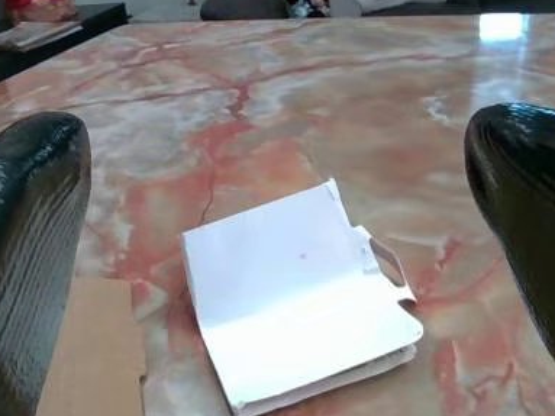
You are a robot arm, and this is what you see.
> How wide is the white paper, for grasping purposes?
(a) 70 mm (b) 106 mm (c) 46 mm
(b) 106 mm
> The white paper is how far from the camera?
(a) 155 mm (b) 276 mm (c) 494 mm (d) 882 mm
(b) 276 mm
